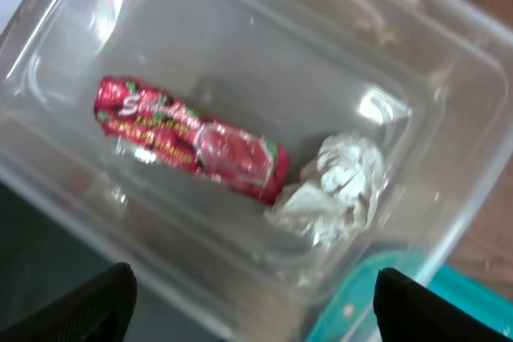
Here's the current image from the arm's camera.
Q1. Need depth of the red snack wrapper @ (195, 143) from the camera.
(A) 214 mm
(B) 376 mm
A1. A

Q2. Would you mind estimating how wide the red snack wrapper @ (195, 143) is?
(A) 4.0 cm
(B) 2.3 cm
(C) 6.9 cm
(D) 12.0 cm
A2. A

